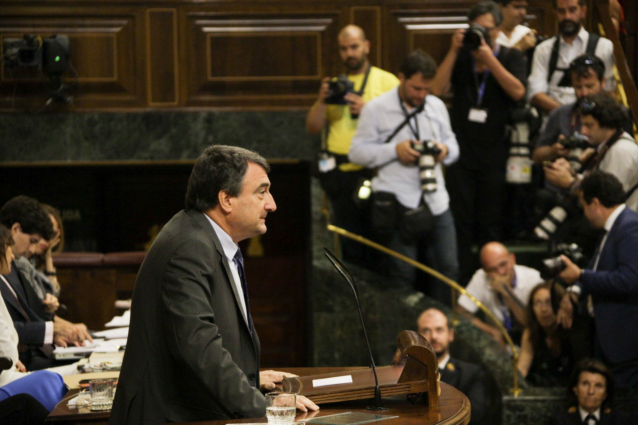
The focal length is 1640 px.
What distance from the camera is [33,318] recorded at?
7.52m

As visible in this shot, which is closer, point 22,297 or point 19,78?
point 22,297

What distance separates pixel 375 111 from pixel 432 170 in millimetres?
617

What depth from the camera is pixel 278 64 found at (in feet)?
43.3

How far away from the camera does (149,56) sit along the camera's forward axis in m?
13.0

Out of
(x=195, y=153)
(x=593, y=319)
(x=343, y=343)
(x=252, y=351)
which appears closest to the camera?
(x=252, y=351)

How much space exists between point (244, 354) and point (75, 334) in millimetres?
3464

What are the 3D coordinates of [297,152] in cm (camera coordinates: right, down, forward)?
(-17, -48, 1312)

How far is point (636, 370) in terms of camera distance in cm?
862

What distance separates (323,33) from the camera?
13.2m

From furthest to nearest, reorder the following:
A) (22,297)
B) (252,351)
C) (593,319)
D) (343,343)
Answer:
(343,343) → (593,319) → (22,297) → (252,351)

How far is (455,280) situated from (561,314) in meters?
1.01

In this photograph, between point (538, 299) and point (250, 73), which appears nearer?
point (538, 299)

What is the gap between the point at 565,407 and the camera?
923 centimetres

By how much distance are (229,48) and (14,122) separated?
179 cm

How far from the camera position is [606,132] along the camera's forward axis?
8789 mm

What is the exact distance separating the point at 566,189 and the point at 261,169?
4746 millimetres

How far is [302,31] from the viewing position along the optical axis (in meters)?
13.2

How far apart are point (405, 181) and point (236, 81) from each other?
12.4ft

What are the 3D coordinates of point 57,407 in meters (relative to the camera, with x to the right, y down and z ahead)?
(-0.84, 0.63, 5.29)

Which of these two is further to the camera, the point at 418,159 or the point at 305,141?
the point at 305,141

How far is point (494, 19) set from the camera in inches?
407

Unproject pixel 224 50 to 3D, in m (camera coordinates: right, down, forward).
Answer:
(-0.76, -1.29, 13.09)
